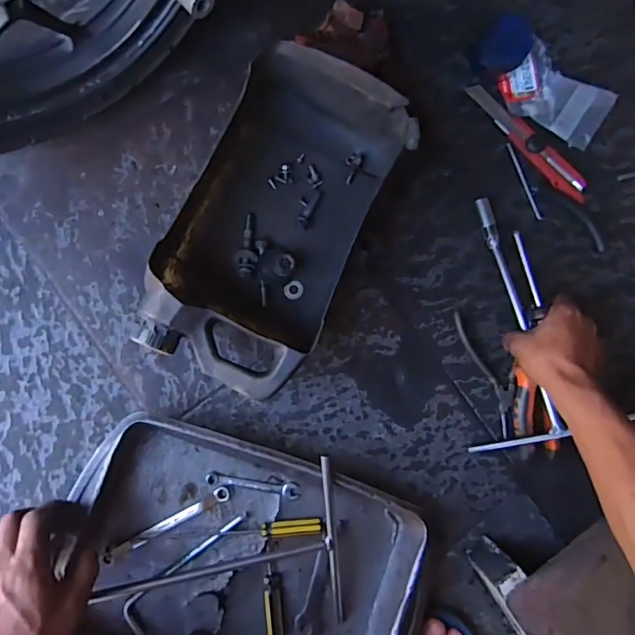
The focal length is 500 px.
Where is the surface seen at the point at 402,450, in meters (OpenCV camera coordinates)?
(0.097, 0.151, 0.566)

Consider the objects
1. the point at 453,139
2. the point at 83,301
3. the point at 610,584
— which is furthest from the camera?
the point at 453,139

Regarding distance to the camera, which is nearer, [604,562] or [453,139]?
[604,562]

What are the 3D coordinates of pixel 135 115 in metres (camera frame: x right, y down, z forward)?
(-0.206, -0.228, 0.561)

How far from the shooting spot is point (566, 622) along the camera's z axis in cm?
46.5

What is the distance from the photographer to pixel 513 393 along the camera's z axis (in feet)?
1.89

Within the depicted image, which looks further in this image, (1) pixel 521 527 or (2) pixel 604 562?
(1) pixel 521 527

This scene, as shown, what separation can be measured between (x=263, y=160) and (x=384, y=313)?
0.734 feet

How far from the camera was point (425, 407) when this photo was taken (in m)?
0.57

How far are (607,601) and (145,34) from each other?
71.0cm

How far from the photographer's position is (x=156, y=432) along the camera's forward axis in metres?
0.54

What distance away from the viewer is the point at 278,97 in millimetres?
553

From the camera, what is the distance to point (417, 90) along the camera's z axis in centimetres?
58.0

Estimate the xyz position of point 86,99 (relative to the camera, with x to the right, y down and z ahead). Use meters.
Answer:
(-0.237, -0.223, 0.509)

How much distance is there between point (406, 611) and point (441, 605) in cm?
5.5

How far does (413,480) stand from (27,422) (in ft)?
1.39

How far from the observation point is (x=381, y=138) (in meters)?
0.57

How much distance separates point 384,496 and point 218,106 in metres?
0.47

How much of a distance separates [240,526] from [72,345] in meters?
0.27

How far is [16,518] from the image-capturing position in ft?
1.42

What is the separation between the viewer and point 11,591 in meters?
0.39

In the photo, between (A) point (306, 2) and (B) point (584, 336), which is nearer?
(B) point (584, 336)

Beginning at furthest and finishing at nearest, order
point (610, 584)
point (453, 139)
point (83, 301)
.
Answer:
1. point (453, 139)
2. point (83, 301)
3. point (610, 584)
